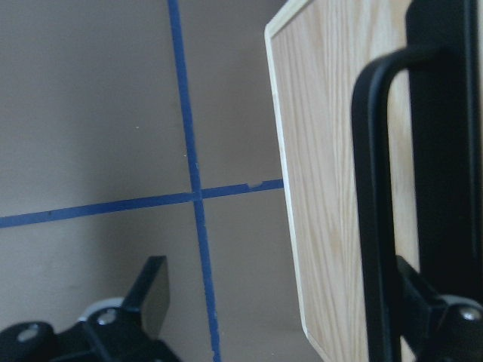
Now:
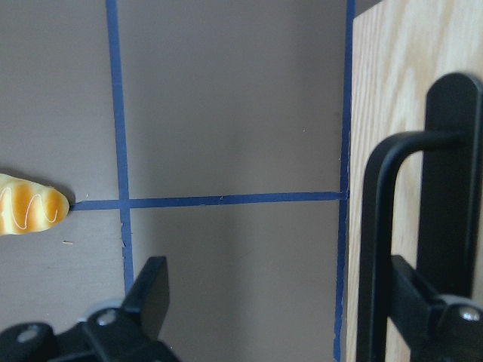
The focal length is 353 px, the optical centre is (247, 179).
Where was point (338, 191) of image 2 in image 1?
[190, 191]
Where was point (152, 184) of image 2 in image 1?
out of view
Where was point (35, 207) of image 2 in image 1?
out of view
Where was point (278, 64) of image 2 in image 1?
[93, 55]
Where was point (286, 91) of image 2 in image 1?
[108, 85]
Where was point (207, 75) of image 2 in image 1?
[7, 74]
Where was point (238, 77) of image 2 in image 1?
[46, 73]
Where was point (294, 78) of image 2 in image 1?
[116, 69]
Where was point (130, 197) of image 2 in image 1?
out of view
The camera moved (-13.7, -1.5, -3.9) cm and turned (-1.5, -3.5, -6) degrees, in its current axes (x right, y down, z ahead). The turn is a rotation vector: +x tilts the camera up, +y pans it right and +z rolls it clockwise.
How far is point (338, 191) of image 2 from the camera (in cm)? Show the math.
Match in image 1: (190, 191)
Lens distortion: small
Without the rotation = (190, 191) rotated by (1.5, 3.5, 6) degrees = (211, 177)
Parallax in x = 211 - 338 = -127 px
Pixels from centre = 211 - 247 = -36 px
Depth = (focal length * move right - pixels from centre * move ahead) / parallax = (353 * (-13.7) - (-36) * (-3.9)) / (-127) = (-4836.1 - 140.4) / (-127) = -4976.5 / (-127) = 39.2 cm
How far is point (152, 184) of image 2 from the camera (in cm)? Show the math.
Match in image 1: out of view, so can't triangulate
Depth ~ 36.0 cm
